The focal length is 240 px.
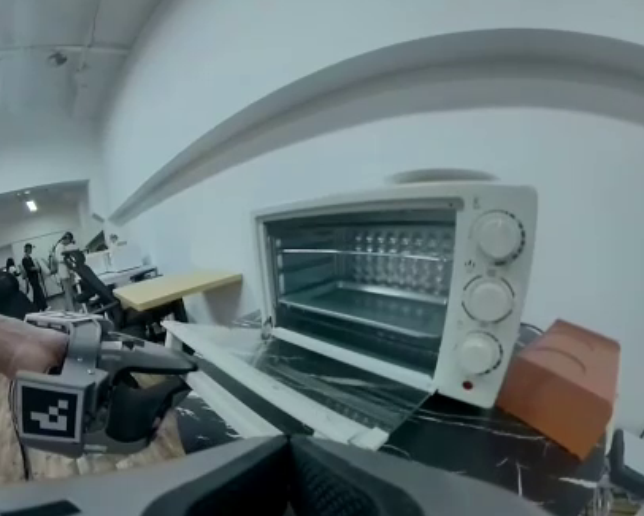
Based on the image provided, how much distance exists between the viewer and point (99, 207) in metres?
2.74

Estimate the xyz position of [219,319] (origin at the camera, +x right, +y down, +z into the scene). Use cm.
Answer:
(-73.3, 42.4, 156.8)

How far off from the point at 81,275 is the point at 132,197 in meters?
0.91

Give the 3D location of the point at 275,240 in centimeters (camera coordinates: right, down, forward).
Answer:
(-8.8, -3.5, 45.5)

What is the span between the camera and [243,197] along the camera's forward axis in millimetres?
1227

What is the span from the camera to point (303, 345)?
39.7 cm

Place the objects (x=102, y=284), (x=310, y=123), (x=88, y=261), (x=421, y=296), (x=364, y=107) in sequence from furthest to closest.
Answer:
1. (x=88, y=261)
2. (x=102, y=284)
3. (x=310, y=123)
4. (x=364, y=107)
5. (x=421, y=296)

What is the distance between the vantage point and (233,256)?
4.407 ft

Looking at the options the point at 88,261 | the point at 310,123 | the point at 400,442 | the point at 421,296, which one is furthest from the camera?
the point at 88,261

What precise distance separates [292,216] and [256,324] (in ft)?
1.05

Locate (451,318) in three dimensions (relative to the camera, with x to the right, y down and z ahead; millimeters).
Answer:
(149, 63, 252)

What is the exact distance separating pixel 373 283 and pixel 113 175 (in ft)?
10.32

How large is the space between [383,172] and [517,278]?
2.240ft

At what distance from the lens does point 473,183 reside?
0.23m

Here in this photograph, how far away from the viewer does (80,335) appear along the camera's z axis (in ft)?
0.47

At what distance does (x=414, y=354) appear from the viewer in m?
0.29

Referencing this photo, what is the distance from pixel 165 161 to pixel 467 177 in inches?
68.41

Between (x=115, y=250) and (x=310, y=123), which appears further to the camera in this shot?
(x=115, y=250)

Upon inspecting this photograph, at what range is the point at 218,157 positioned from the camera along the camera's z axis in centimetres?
130.2

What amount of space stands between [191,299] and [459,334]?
198.0cm

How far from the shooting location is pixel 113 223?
284.5 cm

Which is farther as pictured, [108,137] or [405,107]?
[108,137]

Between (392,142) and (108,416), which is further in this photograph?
(392,142)
